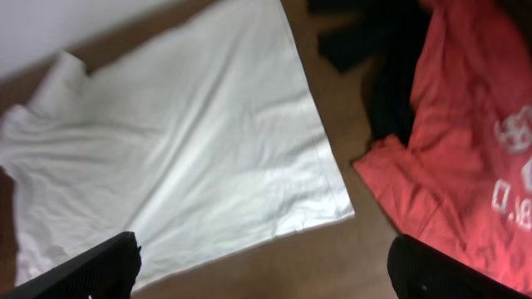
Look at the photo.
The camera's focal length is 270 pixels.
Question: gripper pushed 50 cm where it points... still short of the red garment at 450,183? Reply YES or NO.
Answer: NO

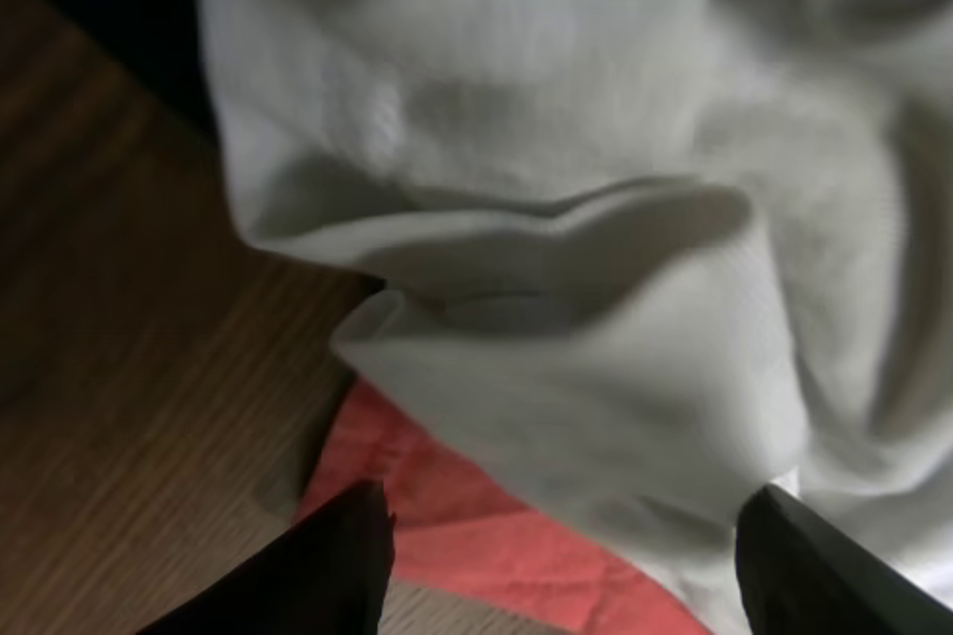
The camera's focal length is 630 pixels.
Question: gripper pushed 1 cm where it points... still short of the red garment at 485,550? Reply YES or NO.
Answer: YES

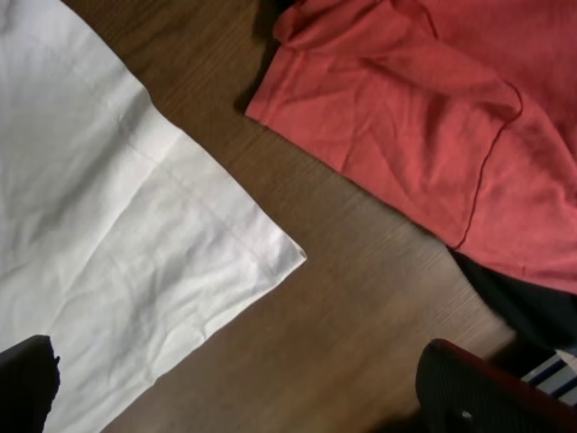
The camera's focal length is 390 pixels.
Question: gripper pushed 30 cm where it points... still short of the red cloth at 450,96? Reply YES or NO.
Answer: NO

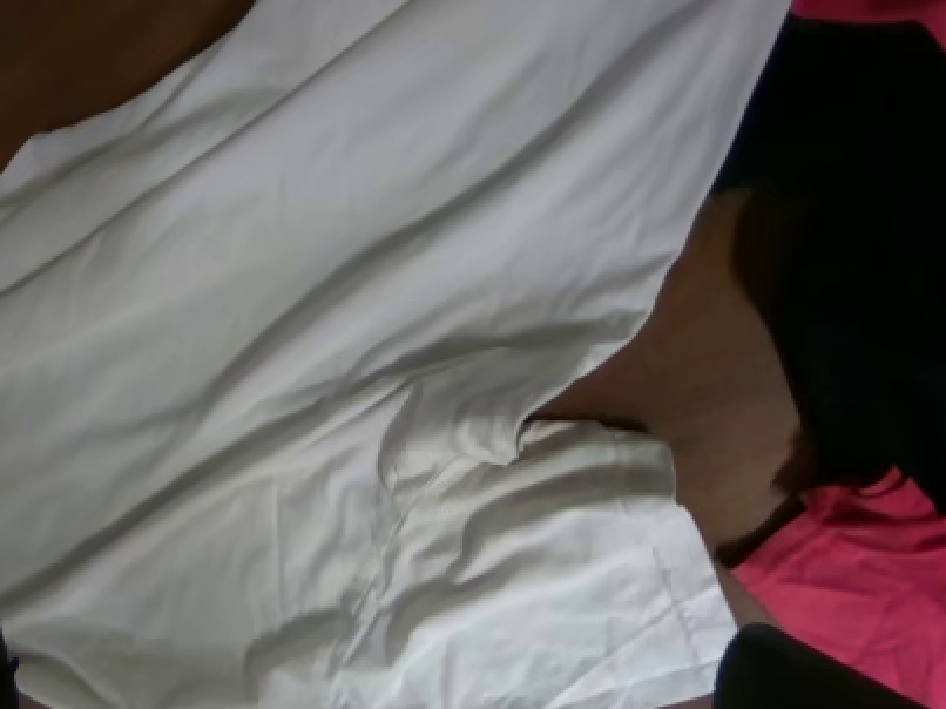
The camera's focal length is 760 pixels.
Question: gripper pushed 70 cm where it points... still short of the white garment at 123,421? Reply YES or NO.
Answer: NO

